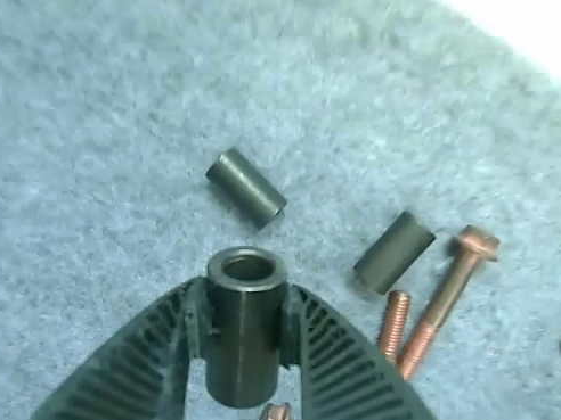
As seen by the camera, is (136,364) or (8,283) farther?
(8,283)

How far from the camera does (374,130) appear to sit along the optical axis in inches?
8.91

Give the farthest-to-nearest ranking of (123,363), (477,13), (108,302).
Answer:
(108,302) → (477,13) → (123,363)

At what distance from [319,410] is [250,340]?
0.033 metres

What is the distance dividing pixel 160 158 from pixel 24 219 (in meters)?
0.071

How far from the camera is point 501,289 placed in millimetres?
231

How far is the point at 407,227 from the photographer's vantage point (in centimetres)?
21.7

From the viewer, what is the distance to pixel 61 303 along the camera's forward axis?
0.243 metres

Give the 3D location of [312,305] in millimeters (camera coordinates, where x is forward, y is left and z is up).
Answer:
(119, -8, -22)

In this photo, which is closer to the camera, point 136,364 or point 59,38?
point 136,364

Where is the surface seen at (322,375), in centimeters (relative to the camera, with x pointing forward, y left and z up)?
(9.5, -0.8, -3.0)

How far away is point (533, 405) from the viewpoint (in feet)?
0.771

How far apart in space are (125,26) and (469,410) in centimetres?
23.1

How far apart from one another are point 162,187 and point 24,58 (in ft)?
0.279

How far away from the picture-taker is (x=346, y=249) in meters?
0.233

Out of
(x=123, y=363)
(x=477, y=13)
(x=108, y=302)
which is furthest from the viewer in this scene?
(x=108, y=302)

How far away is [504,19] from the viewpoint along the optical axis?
0.715ft

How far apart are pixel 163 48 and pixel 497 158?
154 millimetres

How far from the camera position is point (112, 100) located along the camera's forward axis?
231 mm

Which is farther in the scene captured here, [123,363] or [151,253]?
[151,253]

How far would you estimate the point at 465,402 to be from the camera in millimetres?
237

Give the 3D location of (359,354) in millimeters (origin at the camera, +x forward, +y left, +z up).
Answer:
(101, -15, -28)
